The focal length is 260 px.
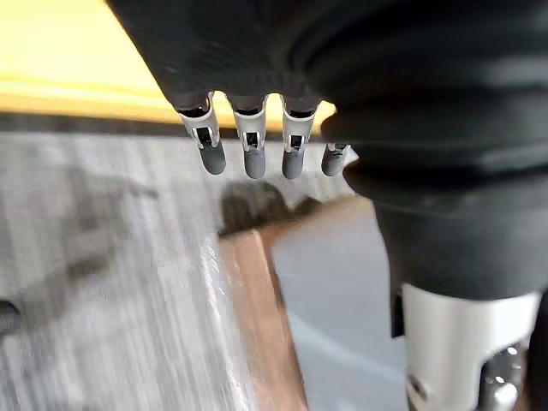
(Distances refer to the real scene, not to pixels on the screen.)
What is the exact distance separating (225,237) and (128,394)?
33.8 centimetres

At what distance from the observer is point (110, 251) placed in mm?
487

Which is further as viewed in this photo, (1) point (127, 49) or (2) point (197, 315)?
(2) point (197, 315)

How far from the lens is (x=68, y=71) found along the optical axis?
12.44 inches

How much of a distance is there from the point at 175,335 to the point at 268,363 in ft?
0.66

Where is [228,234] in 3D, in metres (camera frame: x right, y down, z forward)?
(-0.133, 0.050, 0.643)

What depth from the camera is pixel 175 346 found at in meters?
0.53

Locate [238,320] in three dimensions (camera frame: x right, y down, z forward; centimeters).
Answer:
(-10.3, 25.4, 61.8)

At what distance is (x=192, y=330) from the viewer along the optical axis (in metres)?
0.56

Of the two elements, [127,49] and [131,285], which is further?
[131,285]

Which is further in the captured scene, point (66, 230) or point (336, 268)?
point (66, 230)

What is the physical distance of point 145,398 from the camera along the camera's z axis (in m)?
0.49

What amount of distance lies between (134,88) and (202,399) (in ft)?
1.98

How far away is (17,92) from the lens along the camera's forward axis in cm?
30.0

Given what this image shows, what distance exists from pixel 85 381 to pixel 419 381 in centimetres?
58.1

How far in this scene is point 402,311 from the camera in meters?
0.07

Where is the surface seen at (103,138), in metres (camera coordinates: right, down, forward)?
(-0.345, -0.147, 0.502)

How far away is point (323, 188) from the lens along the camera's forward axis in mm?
906

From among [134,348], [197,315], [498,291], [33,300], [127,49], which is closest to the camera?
[498,291]

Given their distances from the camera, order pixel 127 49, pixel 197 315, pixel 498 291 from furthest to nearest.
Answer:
pixel 197 315, pixel 127 49, pixel 498 291

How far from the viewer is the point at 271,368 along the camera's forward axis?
547mm

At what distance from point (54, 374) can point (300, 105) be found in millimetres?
577

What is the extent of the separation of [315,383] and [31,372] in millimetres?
459
